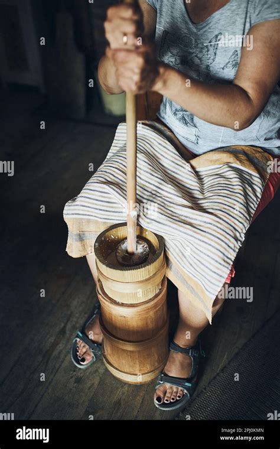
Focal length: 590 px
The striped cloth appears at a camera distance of 1.49 metres.
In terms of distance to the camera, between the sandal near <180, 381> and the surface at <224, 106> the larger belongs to the sandal near <180, 381>.
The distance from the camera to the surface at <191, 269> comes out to 1.47 metres.
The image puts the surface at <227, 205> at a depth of 1.47 metres.
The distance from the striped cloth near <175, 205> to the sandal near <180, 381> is 0.52 metres.
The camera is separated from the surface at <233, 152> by 1.58 metres.
